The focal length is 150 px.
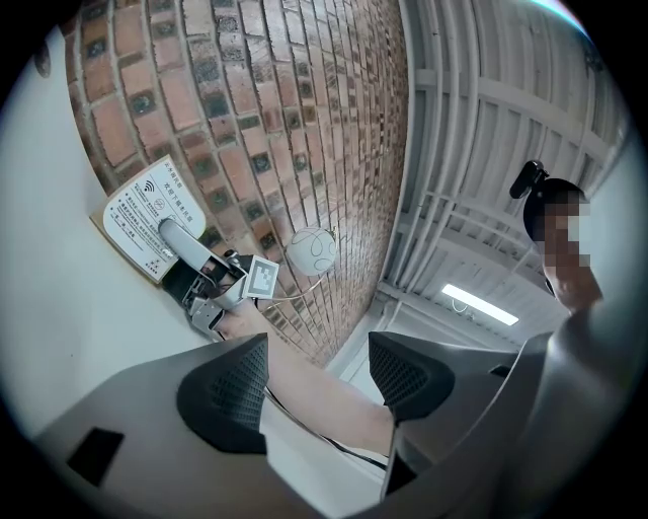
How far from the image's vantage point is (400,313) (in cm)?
292.2

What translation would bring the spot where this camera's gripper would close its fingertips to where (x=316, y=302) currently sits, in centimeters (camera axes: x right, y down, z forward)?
(-3.2, 20.6, 74.7)

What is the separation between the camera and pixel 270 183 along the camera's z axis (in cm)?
34.8

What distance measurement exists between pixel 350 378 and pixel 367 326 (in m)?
1.138

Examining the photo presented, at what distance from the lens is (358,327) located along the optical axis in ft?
10.017

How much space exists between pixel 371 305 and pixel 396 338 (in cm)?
357.8

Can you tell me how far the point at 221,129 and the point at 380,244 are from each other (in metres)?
1.533

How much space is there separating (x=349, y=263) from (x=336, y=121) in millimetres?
792

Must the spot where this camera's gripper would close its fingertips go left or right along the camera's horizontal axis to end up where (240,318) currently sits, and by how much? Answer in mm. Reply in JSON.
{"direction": "left", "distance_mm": 135}

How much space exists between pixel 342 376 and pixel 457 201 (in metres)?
2.994

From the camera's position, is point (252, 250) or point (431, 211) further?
point (431, 211)

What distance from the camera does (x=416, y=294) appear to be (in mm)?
2884

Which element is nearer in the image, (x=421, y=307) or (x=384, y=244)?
(x=384, y=244)

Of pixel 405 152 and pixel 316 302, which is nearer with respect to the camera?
pixel 316 302

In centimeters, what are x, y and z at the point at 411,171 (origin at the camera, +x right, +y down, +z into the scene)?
(113.7, -107.3, 159.6)

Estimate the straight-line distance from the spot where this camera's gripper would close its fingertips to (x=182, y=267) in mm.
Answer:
226

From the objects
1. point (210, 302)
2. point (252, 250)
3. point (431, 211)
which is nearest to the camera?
point (210, 302)

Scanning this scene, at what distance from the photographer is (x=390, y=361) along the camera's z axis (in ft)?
0.222

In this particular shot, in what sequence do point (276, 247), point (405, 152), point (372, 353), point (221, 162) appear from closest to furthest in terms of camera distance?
point (372, 353), point (221, 162), point (276, 247), point (405, 152)

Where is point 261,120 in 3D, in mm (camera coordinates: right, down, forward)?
(-128, -299, 253)

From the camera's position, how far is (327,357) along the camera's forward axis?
208.2 cm

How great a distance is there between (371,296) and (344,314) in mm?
1258

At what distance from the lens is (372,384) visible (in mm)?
2122

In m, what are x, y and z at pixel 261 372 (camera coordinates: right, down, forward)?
(-0.036, 0.071, 0.078)

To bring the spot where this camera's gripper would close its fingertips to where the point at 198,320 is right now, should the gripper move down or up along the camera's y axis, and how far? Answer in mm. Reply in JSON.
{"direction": "down", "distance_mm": 33}

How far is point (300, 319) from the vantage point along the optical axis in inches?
31.27

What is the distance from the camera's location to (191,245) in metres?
0.154
